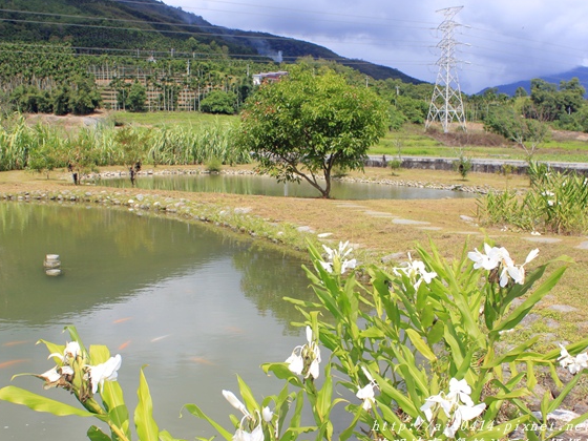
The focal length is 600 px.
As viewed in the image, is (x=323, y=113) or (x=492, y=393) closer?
(x=492, y=393)

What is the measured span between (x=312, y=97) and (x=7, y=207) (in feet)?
20.5

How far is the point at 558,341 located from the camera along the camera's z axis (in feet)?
11.1

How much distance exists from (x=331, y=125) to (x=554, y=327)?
8.16 m

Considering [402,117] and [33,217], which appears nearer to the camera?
[33,217]

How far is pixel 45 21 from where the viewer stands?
49.0m

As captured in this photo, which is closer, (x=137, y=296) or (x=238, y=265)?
(x=137, y=296)

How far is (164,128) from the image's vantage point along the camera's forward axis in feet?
72.4

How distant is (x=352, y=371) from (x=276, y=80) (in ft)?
39.1

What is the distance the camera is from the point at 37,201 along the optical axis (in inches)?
495

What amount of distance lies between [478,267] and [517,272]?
0.12 meters

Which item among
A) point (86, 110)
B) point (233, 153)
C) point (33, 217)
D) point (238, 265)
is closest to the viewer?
point (238, 265)

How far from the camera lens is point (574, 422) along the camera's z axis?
185cm

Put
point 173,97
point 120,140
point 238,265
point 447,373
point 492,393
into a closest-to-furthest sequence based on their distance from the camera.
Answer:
point 447,373 → point 492,393 → point 238,265 → point 120,140 → point 173,97

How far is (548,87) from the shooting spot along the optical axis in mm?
42000

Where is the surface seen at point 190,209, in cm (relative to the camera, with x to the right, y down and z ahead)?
(-186, -20, 1084)

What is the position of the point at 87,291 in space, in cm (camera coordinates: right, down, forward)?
(-197, 68, 576)

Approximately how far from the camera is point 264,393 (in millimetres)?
3322

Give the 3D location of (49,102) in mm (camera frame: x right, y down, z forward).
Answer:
(-14110, -6822, 35122)

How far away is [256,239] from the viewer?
843 cm

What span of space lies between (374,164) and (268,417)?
800 inches

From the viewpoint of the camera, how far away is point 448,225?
7855 millimetres

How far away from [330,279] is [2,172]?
1651cm
